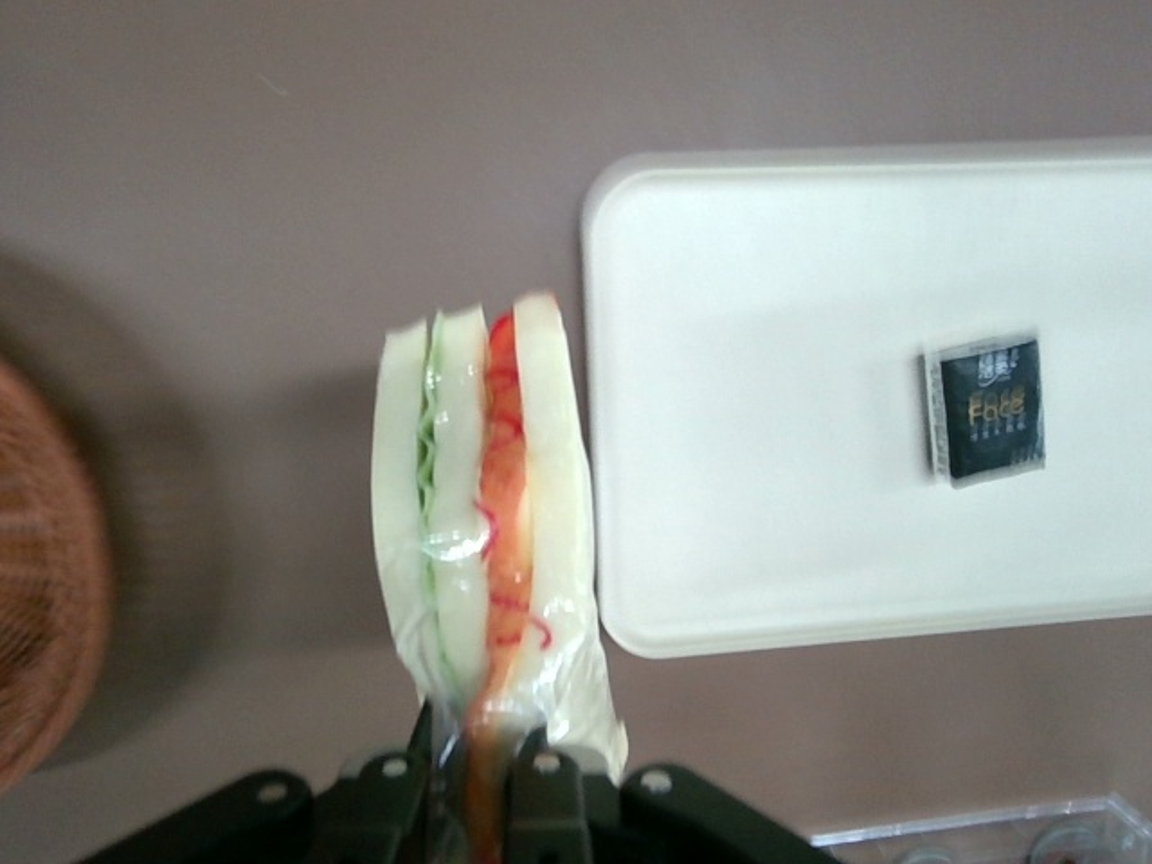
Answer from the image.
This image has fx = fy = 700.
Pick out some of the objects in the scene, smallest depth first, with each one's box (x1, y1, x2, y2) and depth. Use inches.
brown wicker basket: [0, 362, 112, 792], 13.8 in
small black packet: [925, 337, 1044, 484], 14.5 in
white tray: [585, 140, 1152, 657], 14.7 in

